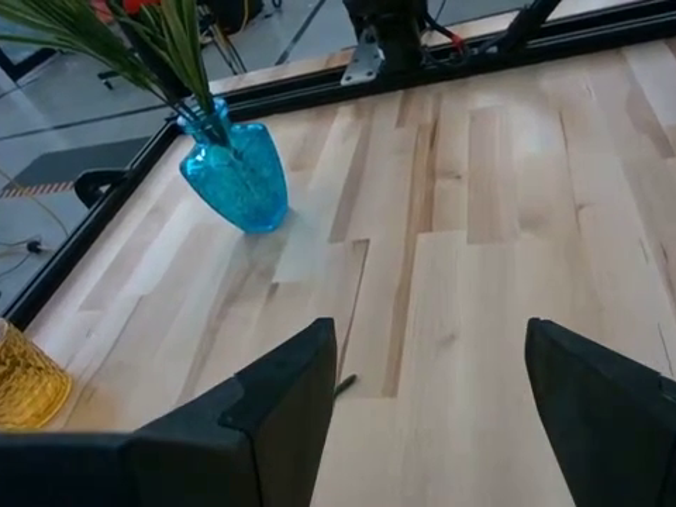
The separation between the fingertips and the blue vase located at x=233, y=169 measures 35.5 centimetres.
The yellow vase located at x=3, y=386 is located 38.5 centimetres from the end effector's fingertips.
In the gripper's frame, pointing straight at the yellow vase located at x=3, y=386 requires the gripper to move down.
